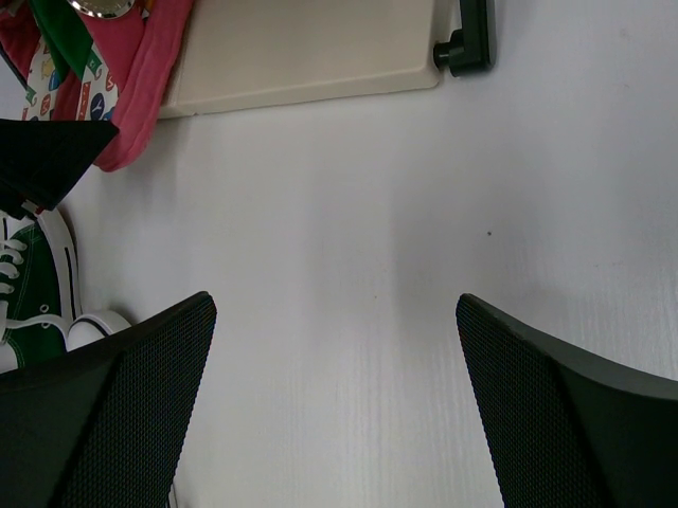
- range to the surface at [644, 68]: 208 millimetres
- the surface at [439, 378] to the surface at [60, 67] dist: 437 millimetres
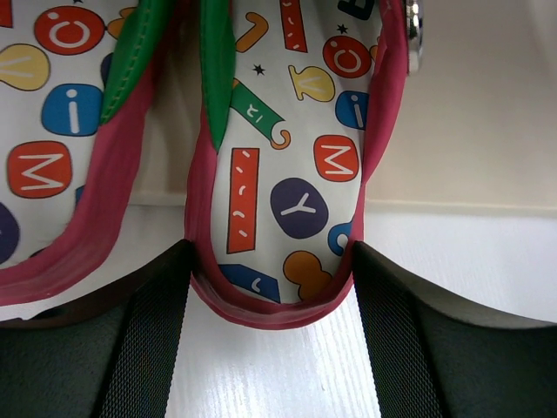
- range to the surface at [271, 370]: 193 millimetres
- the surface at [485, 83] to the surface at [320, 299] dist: 217 millimetres
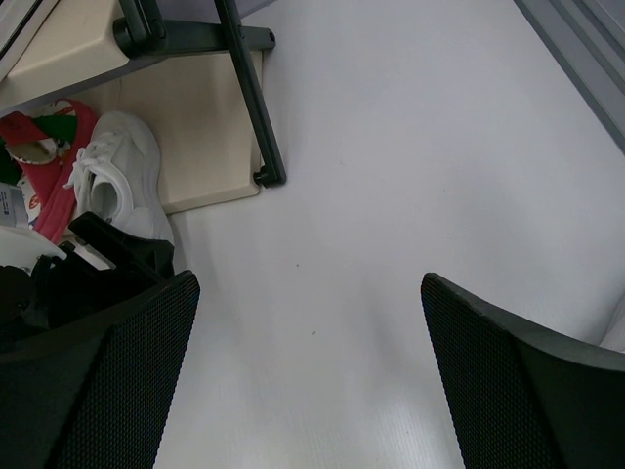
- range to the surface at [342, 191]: 411 millimetres
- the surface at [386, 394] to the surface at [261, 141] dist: 276 millimetres
